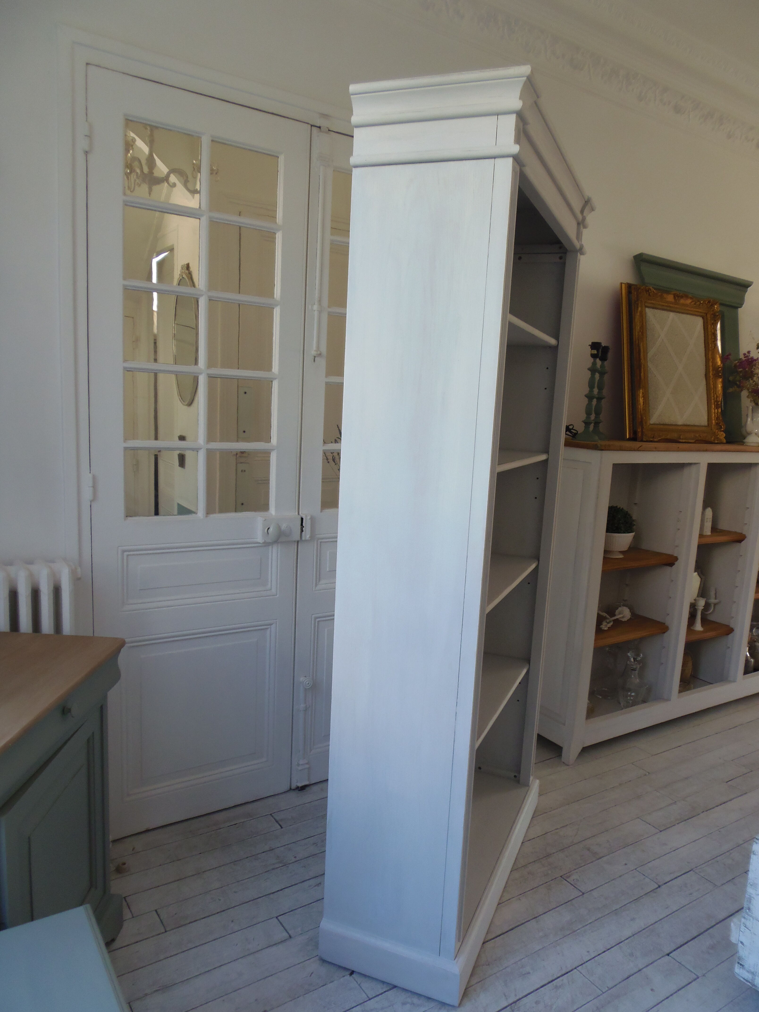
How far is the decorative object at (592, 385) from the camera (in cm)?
285.3
